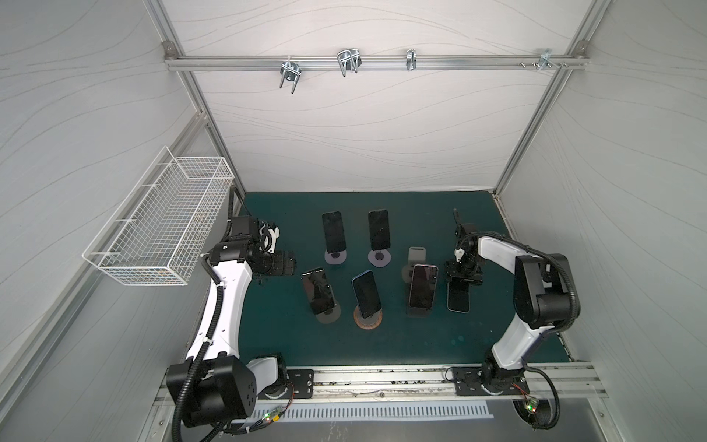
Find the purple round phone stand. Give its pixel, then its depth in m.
(379, 258), 1.023 m
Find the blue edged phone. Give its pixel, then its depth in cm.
(365, 288), 78.4 cm
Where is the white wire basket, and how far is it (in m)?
(162, 231), 0.704 m
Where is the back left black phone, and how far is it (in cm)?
(334, 234), 96.0 cm
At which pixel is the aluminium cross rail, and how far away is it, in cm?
(550, 62), 77.0 cm
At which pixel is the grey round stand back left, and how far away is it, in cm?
(338, 258), 102.3 cm
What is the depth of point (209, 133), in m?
1.005
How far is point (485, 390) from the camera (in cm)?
73.4
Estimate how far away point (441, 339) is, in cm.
83.7
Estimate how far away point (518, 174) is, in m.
1.141
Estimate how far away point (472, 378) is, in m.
0.758
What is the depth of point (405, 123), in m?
1.007
